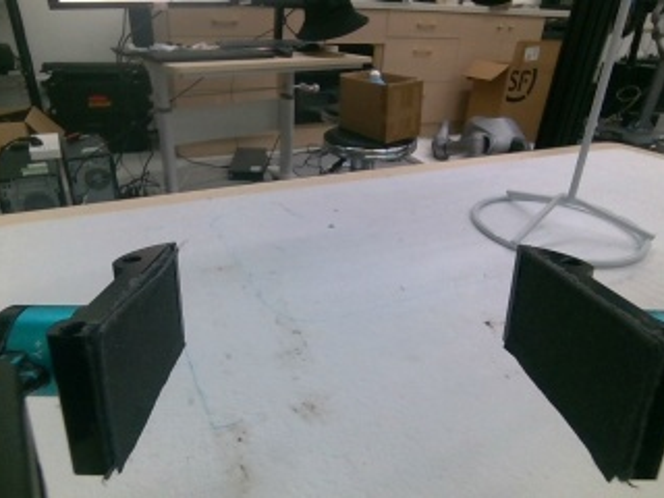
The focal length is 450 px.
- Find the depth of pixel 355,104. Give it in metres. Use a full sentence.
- Seen from the camera, pixel 355,104 lies at a depth of 1.458 m.
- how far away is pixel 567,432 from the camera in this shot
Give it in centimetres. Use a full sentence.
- In camera coordinates, pixel 567,432 has a depth of 20.1 cm.
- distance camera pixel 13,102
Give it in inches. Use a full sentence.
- The depth of pixel 13,102 is 94.8 in.
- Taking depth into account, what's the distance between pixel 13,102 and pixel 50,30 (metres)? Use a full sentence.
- The distance separating pixel 13,102 and pixel 50,30 is roughly 0.464 m.
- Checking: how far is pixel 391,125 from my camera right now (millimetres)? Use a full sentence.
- In this image, the depth of pixel 391,125 is roughly 1411 mm.
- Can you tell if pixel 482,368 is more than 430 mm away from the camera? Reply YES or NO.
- NO
